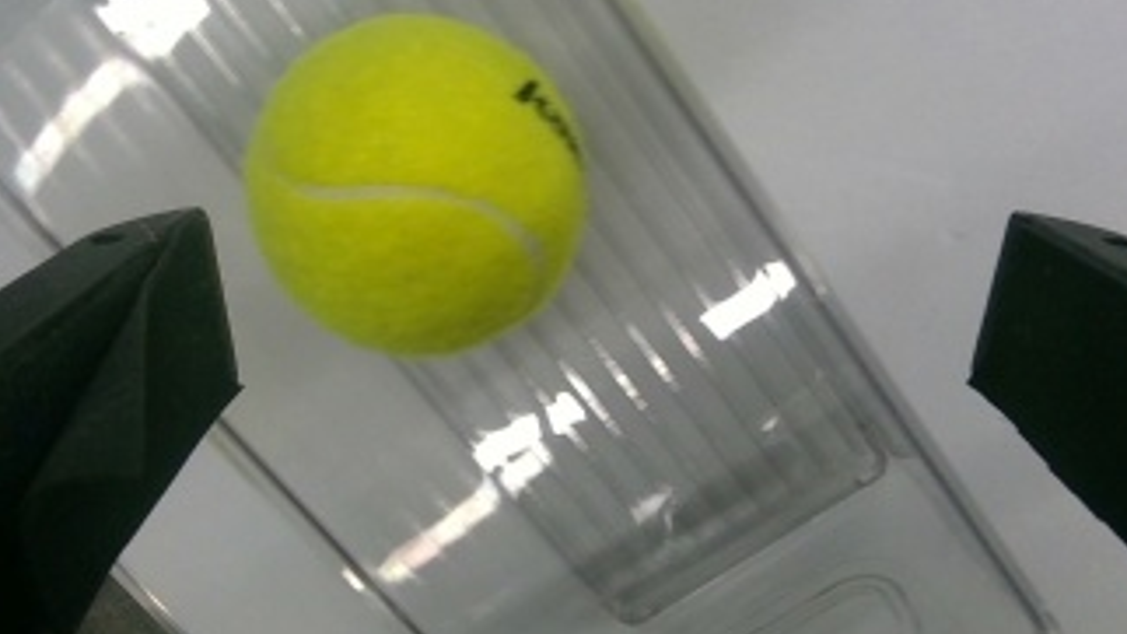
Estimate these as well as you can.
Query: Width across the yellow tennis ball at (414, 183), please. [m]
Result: 0.061 m.
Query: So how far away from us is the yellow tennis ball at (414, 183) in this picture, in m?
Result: 0.127 m.
